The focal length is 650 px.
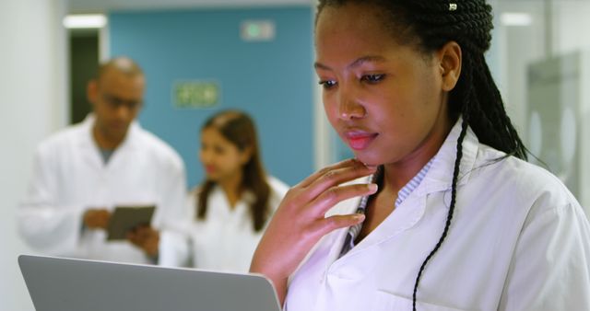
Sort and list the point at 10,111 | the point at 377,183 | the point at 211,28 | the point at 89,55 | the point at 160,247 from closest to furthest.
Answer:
the point at 377,183
the point at 160,247
the point at 10,111
the point at 211,28
the point at 89,55

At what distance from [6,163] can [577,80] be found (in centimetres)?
229

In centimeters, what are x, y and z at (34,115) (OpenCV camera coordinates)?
(-124, -19, 309)

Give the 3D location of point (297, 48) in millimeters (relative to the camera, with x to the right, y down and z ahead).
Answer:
(15, -701, 4242)

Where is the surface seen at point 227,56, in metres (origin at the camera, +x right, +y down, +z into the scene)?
(-0.45, -0.65, 4.29)

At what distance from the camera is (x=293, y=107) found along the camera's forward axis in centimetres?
425

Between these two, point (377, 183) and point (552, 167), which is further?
point (552, 167)

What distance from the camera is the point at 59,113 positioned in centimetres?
341

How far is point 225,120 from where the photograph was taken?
2732 mm

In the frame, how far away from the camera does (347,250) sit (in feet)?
3.38

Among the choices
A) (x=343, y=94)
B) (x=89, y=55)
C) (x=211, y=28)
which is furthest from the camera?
(x=89, y=55)

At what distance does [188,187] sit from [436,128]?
11.7ft

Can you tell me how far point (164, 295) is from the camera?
71 centimetres

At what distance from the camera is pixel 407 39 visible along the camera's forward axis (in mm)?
881

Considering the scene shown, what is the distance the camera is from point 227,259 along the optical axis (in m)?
2.47

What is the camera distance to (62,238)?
2.41 m

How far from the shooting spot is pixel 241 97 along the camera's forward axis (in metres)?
4.30

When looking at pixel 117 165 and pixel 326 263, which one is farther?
pixel 117 165

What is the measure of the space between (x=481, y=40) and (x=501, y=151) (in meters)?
0.16

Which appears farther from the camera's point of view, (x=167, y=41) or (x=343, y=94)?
(x=167, y=41)

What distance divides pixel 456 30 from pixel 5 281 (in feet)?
7.75

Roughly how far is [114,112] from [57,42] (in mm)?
1048

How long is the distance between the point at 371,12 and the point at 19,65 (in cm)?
242
